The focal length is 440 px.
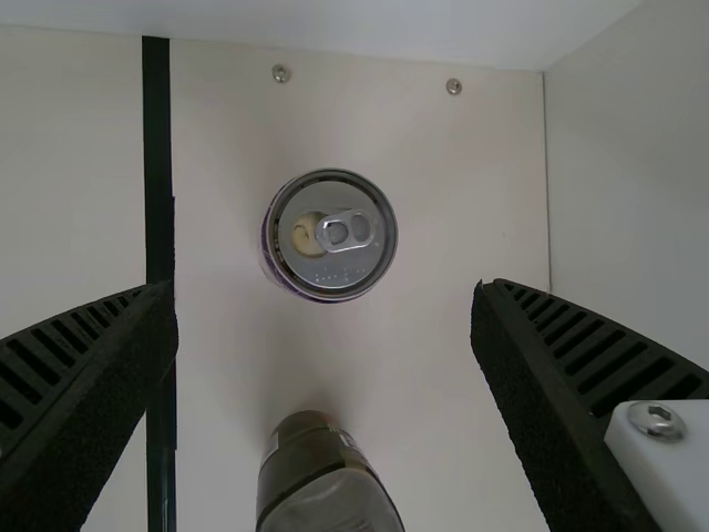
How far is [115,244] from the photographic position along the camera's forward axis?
0.298 metres

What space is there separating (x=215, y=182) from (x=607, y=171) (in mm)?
284

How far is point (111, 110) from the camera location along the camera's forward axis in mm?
300

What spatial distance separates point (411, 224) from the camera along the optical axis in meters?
0.346

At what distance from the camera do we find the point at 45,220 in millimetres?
289

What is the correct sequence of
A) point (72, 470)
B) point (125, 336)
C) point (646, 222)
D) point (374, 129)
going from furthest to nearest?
point (374, 129)
point (646, 222)
point (125, 336)
point (72, 470)

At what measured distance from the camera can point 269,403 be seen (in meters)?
0.318

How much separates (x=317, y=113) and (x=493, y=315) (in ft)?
0.888

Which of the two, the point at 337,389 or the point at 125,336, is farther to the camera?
the point at 337,389

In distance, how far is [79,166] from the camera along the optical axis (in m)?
0.294

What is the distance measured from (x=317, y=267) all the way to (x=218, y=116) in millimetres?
195

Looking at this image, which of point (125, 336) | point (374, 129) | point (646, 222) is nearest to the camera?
point (125, 336)

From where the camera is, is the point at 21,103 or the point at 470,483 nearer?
the point at 21,103

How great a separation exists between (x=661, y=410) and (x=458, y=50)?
1.108 feet

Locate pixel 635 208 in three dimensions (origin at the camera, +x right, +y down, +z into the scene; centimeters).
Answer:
(18.9, -3.8, 29.1)

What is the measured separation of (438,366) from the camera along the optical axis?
34.7cm

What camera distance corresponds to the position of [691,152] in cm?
25.3

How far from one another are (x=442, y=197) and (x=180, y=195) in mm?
200

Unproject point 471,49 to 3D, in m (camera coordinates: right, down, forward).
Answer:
(0.091, -0.169, 0.338)

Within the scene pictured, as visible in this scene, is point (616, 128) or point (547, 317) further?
point (616, 128)

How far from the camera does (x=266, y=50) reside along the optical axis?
32.5 cm

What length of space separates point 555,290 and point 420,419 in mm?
159

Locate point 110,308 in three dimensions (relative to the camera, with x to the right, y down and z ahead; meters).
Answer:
(-0.056, 0.010, 0.098)
